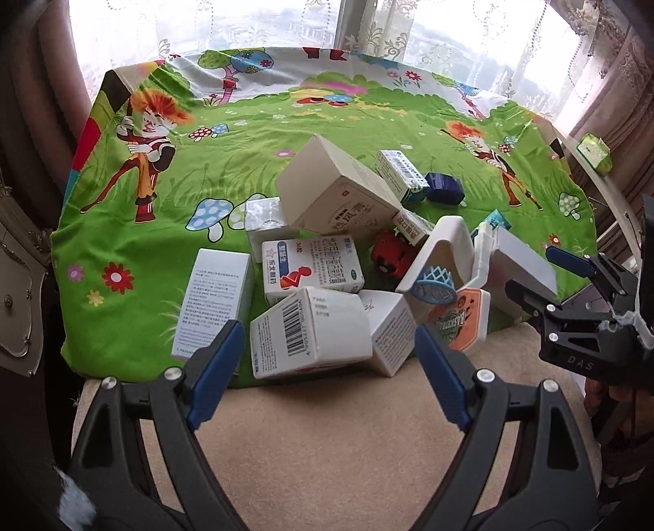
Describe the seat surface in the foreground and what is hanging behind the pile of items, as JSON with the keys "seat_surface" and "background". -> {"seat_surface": "beige upholstery", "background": "sheer white curtains with darker drapes at the sides"}
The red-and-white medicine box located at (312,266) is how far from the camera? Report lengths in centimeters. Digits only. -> 17.1
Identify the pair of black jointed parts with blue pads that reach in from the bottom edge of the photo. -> They are the two jaws of a robotic or hand-held gripper.
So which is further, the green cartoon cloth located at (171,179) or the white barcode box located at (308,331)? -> green cartoon cloth
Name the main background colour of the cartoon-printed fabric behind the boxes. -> Bright green
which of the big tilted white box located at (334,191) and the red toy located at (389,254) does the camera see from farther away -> red toy
